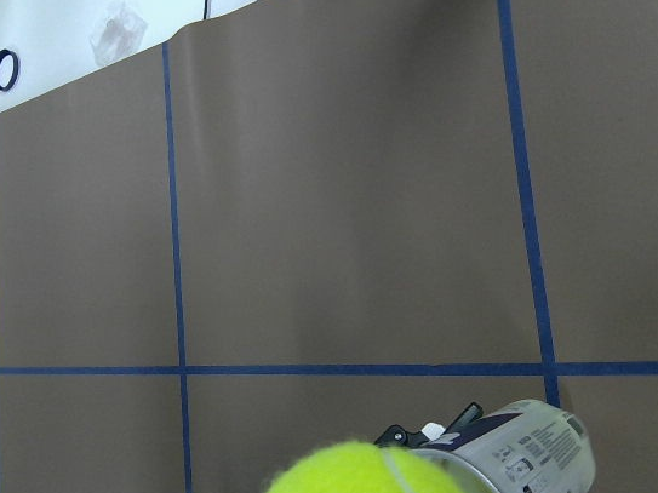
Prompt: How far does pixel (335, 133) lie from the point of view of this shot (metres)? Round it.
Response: roughly 0.56 metres

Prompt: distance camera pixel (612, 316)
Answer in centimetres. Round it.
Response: roughly 42 centimetres

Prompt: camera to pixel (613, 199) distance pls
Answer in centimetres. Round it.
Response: roughly 43 centimetres

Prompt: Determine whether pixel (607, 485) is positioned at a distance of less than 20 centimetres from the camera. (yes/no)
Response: no

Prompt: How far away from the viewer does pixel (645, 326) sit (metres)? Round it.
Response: roughly 0.41 metres

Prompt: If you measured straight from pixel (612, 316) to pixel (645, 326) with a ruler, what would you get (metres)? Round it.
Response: roughly 0.02 metres

